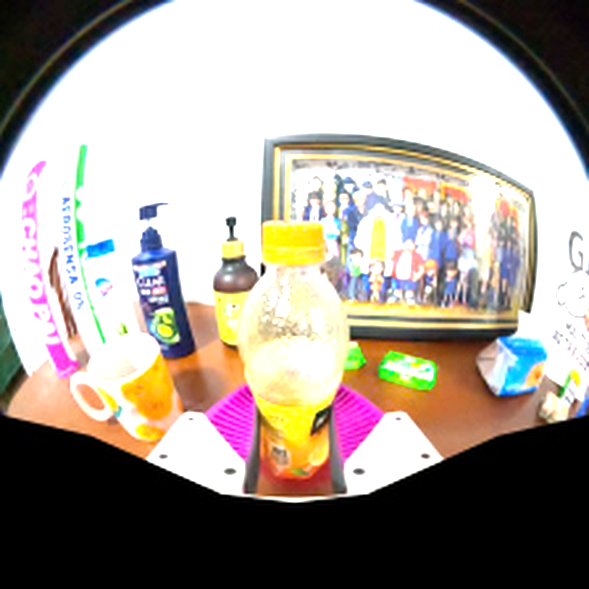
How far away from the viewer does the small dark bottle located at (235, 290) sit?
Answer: roughly 32.4 centimeters
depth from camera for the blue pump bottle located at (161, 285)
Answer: roughly 28.7 centimeters
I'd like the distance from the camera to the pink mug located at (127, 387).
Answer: roughly 15.2 centimeters
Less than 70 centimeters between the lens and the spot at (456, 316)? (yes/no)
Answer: yes
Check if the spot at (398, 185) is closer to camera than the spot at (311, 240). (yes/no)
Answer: no
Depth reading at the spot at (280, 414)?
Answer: roughly 10.1 centimeters
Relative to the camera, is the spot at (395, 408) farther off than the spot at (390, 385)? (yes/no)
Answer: no
